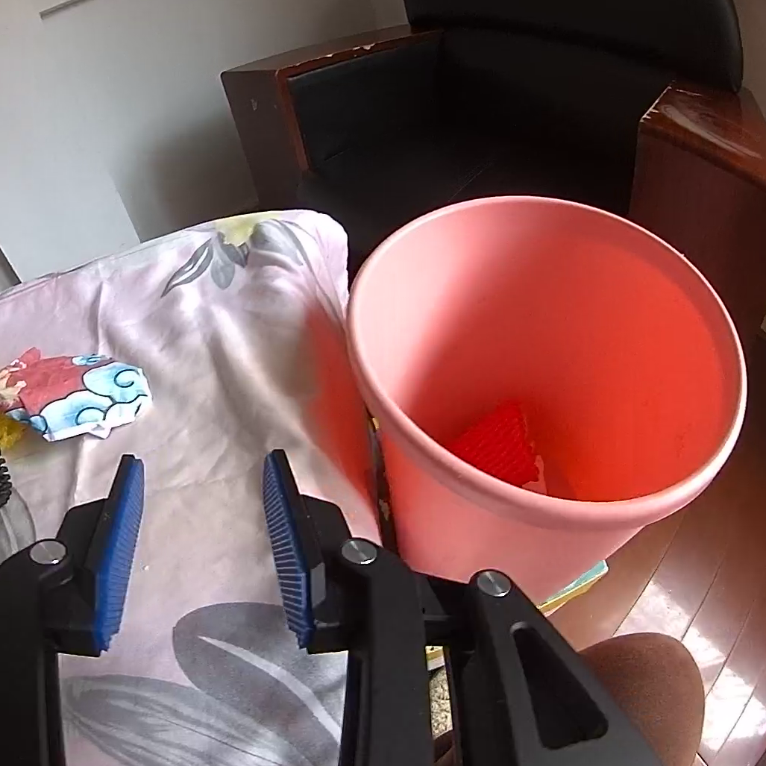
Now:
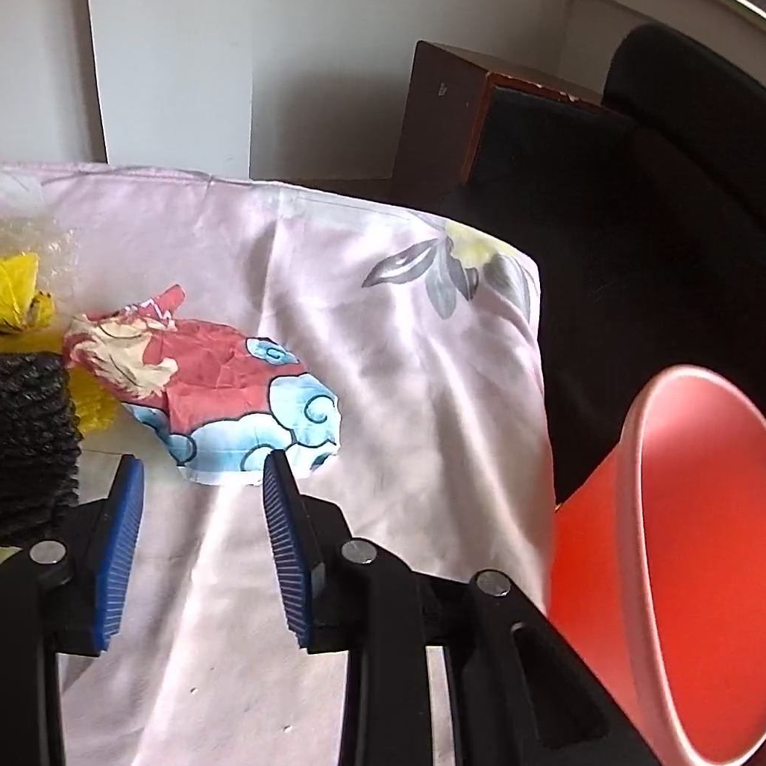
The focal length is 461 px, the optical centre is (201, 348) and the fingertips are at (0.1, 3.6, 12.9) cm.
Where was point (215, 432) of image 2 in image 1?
[53, 408]
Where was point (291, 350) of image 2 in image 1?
[111, 355]
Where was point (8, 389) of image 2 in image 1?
out of view
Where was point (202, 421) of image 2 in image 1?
[43, 405]
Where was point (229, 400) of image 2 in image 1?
[56, 389]
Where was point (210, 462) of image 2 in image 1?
[57, 425]
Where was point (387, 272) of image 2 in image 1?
[178, 279]
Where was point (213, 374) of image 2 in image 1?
[46, 380]
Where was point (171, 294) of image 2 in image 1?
[30, 353]
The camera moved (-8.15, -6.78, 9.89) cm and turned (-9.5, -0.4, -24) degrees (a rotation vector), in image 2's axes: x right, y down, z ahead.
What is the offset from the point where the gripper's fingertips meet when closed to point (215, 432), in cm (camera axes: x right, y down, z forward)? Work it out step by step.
In image 1: (53, 408)
Lens distortion: small
Corrected for the turn = (53, 408) rotated by (9.5, 0.4, 24) degrees = (60, 269)
Disparity in y = 269 − 432 = -163 px
Pixels from centre = 269 − 348 = -79 px
Depth = (focal length × move down − pixels from centre × move ahead) / disparity = (461 × (-6.78) − (-79) × 9.89) / (-163) = (-3125.58 − (-781.31)) / (-163) = -2344.27 / (-163) = 14.4 cm
Right of the camera = (x − centre x) × depth / focal length = (215 − 201) × 14.4 / 461 = 0.4 cm
Down from the camera = (y − centre y) × depth / focal length = (432 − 348) × 14.4 / 461 = 2.6 cm
Offset = (right, down, depth) − fingertips = (0.4, 2.6, 14.4) − (0.1, 3.6, 12.9) = (0.3, -1.0, 1.5) cm
Between the fingers? no
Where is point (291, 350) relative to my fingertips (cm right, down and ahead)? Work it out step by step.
In image 1: (111, 355)
Lens distortion: small
Corrected for the turn = (111, 355) rotated by (9.5, 0.4, 24) degrees = (134, 243)
Disparity in x = 134 − 291 = -157 px
Pixels from centre = 134 − 201 = -67 px
Depth = (focal length × move right − pixels from centre × move ahead) / disparity = (461 × (-8.15) − (-67) × 9.89) / (-157) = (-3757.15 − (-662.63)) / (-157) = -3094.52 / (-157) = 19.7 cm
Right of the camera = (x − centre x) × depth / focal length = (291 − 201) × 19.7 / 461 = 3.8 cm
Down from the camera = (y − centre y) × depth / focal length = (350 − 348) × 19.7 / 461 = 0.1 cm
Offset = (right, down, depth) − fingertips = (3.8, 0.1, 19.7) − (0.1, 3.6, 12.9) = (3.7, -3.5, 6.8) cm
Between the fingers? no
